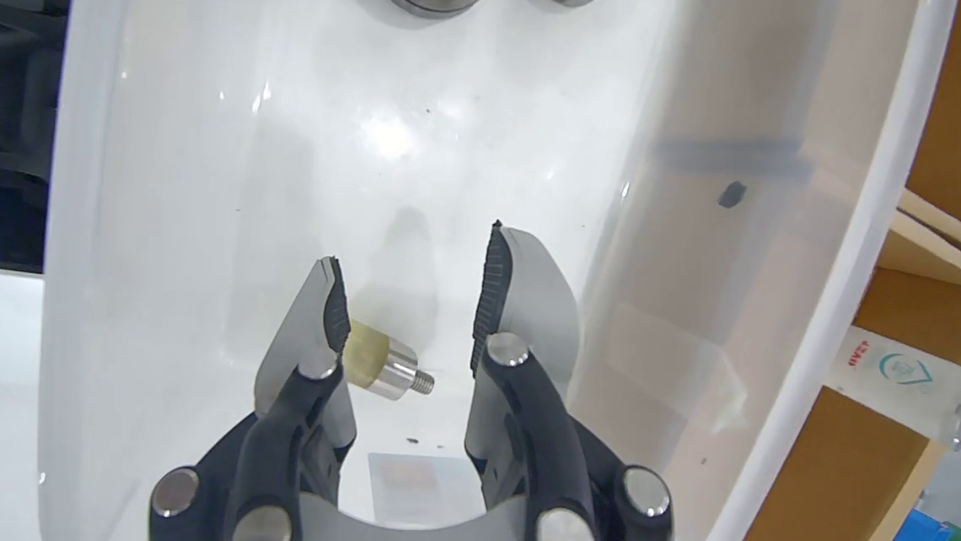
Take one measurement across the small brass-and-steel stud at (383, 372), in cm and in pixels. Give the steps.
Physical span ≈ 2.4 cm
Edges: (375, 393), (397, 341)
Span in the image = sqrt((397 - 375)^2 + (393 - 341)^2) = 56 px
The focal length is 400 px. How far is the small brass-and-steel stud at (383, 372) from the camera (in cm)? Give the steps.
Depth = focal length * physical span / span in the image = 400 * 2.4 / 56 = 17.1 cm
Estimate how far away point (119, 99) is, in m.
0.07
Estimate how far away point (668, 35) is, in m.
0.18
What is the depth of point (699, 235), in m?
0.15
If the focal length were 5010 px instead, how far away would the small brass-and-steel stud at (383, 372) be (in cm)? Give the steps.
Depth = focal length * physical span / span in the image = 5010 * 2.4 / 56 = 214.7 cm
